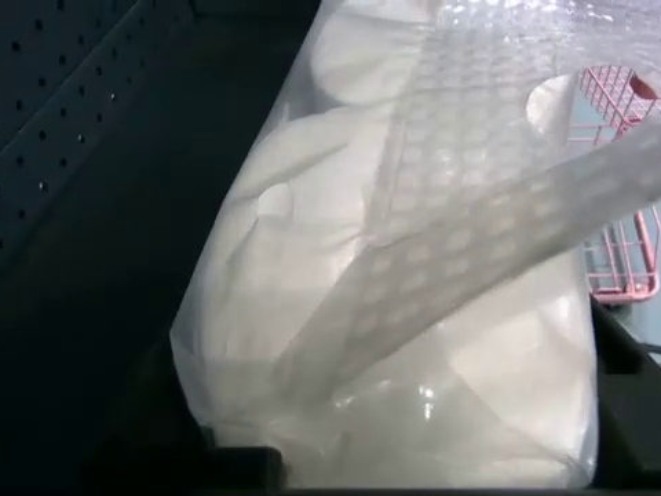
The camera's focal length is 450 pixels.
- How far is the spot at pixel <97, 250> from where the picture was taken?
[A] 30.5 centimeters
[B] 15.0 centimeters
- [A]
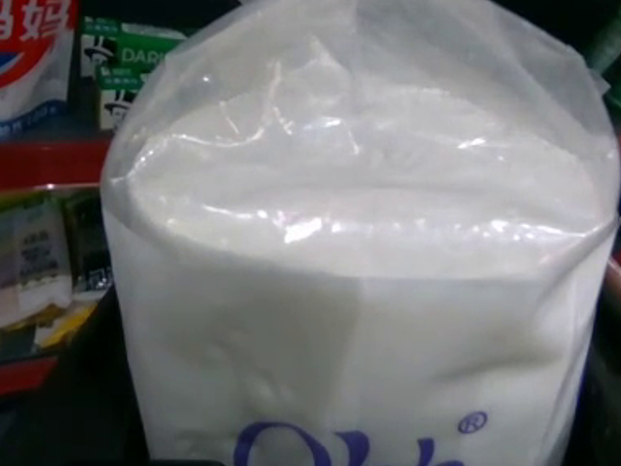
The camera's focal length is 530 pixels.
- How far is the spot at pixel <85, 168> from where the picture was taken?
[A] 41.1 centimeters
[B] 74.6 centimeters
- [A]
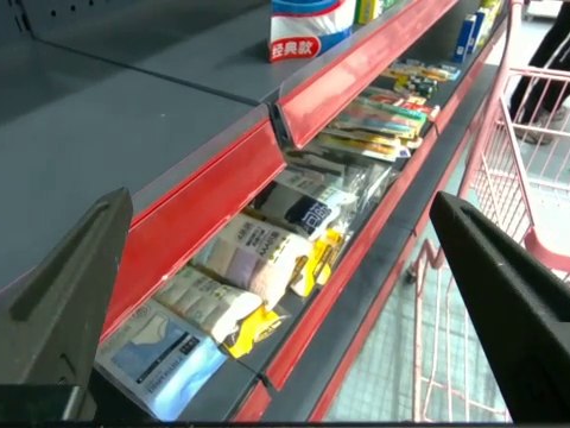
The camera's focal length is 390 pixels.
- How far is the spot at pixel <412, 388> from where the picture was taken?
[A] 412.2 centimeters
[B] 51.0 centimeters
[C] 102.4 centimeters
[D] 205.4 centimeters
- [C]
